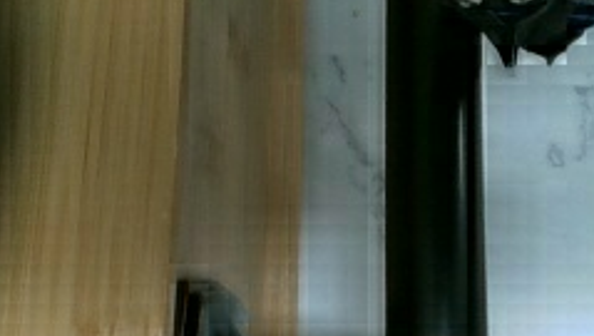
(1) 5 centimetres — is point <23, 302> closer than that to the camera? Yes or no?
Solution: No.
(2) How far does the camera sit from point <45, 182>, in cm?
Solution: 11.8 centimetres.
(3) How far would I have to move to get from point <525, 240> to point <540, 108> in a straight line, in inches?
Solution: 1.5 inches.
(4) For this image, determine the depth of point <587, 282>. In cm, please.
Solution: 20.2 centimetres.
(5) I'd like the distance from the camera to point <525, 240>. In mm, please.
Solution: 209 millimetres.
